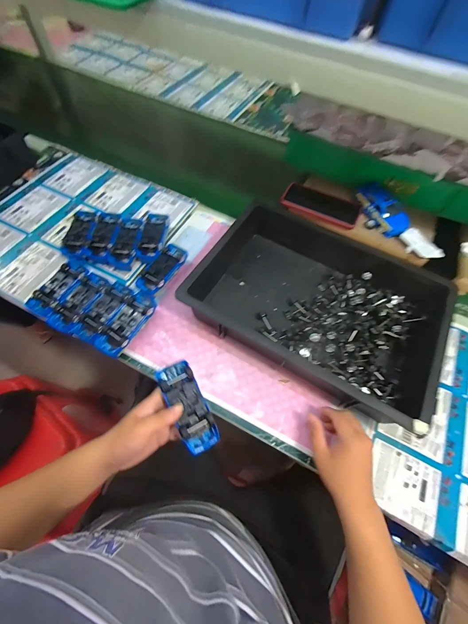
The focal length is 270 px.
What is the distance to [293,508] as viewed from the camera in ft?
1.658

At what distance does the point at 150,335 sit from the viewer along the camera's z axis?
53.5 centimetres

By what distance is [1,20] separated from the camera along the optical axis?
1383mm

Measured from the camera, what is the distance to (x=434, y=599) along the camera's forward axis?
22.43 inches

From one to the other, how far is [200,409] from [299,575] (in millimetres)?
355

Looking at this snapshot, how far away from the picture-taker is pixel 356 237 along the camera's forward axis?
22.24 inches

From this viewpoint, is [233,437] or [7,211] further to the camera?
[233,437]

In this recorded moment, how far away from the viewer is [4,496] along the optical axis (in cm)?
35.7

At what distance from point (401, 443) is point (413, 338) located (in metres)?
0.193

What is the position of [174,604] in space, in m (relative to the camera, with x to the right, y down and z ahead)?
(-0.055, 0.271, 0.250)

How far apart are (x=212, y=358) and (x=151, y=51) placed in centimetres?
157.8

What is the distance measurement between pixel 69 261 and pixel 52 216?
0.201 meters

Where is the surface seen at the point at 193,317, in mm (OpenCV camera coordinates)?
(-82, 12, 543)

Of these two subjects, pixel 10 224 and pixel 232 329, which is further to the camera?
pixel 10 224

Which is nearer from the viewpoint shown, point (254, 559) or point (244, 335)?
point (254, 559)

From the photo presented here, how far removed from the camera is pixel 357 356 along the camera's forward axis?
511mm

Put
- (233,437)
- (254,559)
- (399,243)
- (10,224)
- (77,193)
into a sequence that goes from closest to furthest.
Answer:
(254,559) → (399,243) → (10,224) → (77,193) → (233,437)

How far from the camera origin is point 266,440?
455mm

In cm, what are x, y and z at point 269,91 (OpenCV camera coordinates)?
(14.2, -89.1, 109.1)

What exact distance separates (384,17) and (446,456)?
26.65 inches

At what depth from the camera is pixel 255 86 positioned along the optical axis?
1.111 meters

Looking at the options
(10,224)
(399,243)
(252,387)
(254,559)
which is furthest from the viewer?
(10,224)

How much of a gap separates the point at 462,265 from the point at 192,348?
56.6 centimetres
